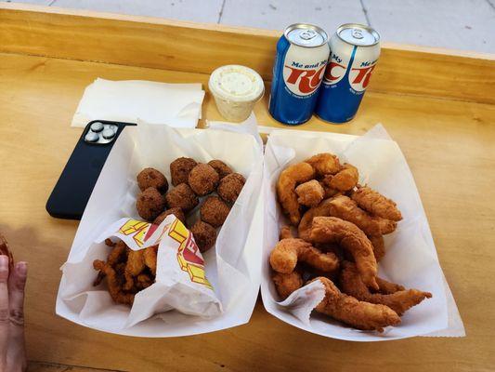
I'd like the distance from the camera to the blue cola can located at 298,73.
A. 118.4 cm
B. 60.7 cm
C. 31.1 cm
B
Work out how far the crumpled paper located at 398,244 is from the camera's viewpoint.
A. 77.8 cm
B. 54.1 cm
B
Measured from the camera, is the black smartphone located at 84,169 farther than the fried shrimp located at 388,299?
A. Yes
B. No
A
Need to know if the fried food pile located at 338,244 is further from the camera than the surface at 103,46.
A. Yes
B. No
B
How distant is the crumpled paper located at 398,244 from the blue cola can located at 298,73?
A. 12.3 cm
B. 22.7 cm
B
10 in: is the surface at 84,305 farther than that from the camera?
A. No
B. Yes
B
